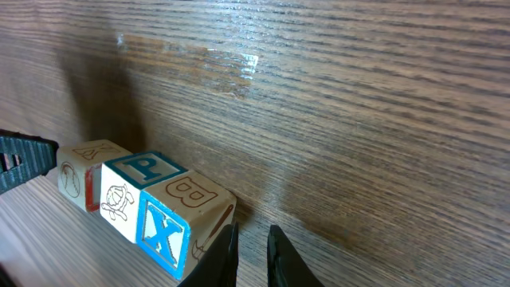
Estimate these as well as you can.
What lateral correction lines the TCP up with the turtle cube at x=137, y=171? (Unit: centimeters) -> left: 5.3cm
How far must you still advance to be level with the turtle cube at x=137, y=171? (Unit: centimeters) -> 3.1cm
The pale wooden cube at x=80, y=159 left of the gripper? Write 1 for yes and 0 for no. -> 1
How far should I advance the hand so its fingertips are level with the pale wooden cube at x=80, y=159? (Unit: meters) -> 0.050m
